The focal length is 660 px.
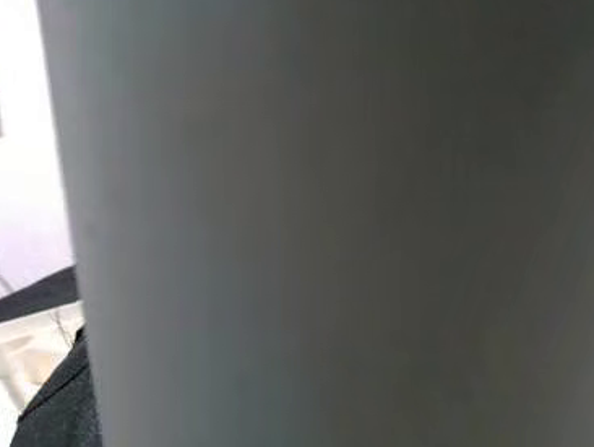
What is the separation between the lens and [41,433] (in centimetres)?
7.2

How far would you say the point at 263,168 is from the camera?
0.046 metres

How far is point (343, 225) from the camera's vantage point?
1.83 inches

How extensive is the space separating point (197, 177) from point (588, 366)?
0.033 m

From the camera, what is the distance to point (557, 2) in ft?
0.141

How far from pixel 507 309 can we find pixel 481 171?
1.1 centimetres

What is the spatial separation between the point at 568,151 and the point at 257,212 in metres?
0.021

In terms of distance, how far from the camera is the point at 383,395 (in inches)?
2.03

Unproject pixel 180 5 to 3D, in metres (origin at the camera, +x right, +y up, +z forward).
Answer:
(-0.008, 0.015, 0.043)

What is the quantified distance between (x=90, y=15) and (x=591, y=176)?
0.037 meters

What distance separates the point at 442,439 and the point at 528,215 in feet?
0.062

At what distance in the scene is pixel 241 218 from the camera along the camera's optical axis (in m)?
0.047

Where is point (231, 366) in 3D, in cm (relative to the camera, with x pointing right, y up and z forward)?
(-0.5, -1.1, 5.2)

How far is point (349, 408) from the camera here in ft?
0.172

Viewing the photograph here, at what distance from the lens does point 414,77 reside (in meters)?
0.043

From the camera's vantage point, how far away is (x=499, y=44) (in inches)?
1.69

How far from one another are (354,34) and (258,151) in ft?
0.033

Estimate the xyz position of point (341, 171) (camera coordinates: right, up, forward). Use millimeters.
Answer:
(3, 4, 45)
